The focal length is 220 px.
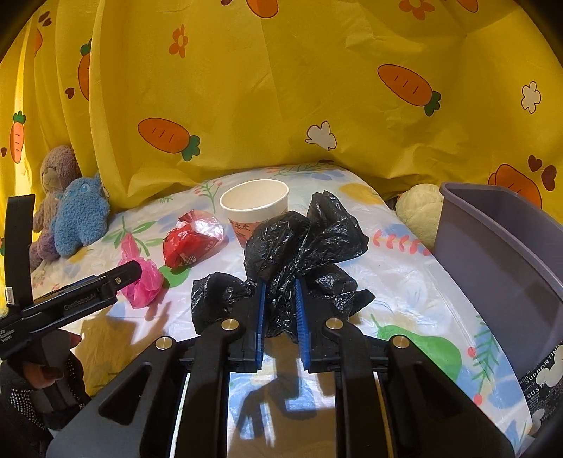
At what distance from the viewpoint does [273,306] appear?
115 mm

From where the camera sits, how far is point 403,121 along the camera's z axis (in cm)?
38.1

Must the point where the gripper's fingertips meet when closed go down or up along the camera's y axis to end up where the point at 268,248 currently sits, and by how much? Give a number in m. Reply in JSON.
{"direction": "up", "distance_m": 0.027}

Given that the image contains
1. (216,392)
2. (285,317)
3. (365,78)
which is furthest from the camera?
(365,78)

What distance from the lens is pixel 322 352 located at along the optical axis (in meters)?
0.065

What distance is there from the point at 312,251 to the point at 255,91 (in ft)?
1.038

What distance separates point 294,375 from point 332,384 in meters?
0.030

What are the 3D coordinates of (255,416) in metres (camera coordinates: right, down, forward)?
(-0.017, 0.131, 0.111)

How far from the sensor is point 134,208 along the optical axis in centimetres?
43.9

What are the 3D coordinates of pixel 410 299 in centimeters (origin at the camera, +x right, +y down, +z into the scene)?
(12.1, 6.4, 16.9)

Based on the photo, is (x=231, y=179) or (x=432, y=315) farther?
(x=231, y=179)

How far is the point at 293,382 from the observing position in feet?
0.433

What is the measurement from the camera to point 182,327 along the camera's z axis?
183 millimetres

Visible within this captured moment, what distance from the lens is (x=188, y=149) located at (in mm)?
450

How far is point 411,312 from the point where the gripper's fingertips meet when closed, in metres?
0.125

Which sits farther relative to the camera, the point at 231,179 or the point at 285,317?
the point at 231,179

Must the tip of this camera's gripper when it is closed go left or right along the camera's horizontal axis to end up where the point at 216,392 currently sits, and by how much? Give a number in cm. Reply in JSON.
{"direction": "left", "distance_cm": 1.8}

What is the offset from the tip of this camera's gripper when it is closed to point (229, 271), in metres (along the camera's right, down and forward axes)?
(-0.059, 0.011, 0.114)

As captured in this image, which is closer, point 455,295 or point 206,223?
point 455,295

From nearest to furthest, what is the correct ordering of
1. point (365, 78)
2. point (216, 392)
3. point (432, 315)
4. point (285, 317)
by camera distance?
point (216, 392) → point (285, 317) → point (432, 315) → point (365, 78)

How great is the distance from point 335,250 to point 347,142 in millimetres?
343

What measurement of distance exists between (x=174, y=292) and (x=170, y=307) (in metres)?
0.023

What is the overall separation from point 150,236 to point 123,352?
9.17 inches

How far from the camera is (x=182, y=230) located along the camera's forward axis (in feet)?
0.834

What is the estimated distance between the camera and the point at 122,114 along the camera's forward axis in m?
0.330

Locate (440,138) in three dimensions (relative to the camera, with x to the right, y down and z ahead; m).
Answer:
(0.383, -0.220, 0.378)

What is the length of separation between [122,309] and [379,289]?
11.69 inches
